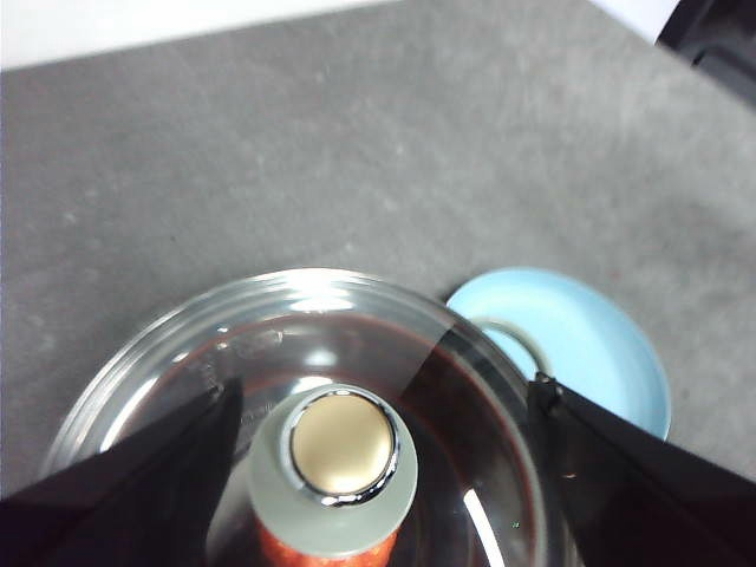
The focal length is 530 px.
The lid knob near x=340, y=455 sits eight inches from the camera.
